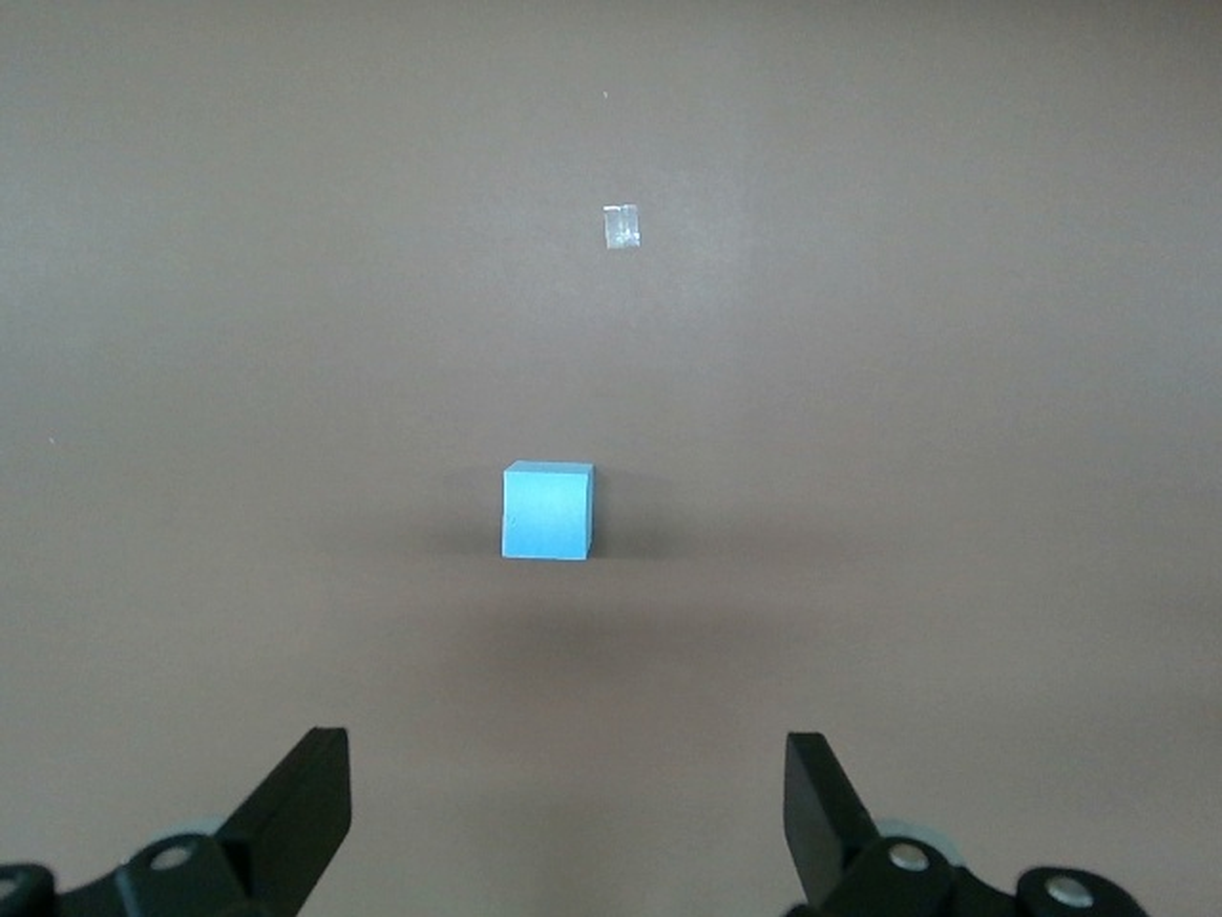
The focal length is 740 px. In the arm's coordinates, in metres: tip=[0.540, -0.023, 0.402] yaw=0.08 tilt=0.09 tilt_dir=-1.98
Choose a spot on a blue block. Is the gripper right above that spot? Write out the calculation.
Blue block: at (548, 495)
Spot straight below the gripper: (625, 460)
Offset right in the picture ≈ -0.051 m
Offset up in the picture ≈ -0.015 m
Picture right, in the arm's axes = (cos(yaw), sin(yaw)) = (cos(0.08), sin(0.08)) = (0.997, 0.080)
Picture up, in the arm's axes = (-sin(yaw), cos(yaw)) = (-0.080, 0.997)
Move = offset right · picture right + offset up · picture up = -0.051 · (0.997, 0.080) + (-0.015) · (-0.080, 0.997) = (-0.050, -0.019) m
New position = tip + move = (0.540, -0.023) + (-0.050, -0.019) = (0.490, -0.042) m
Length of the move = √((-0.050)² + (-0.019)²) = 0.053 m
Lined up (within 0.02 m)? 0.053 ≥ 0.02, so no
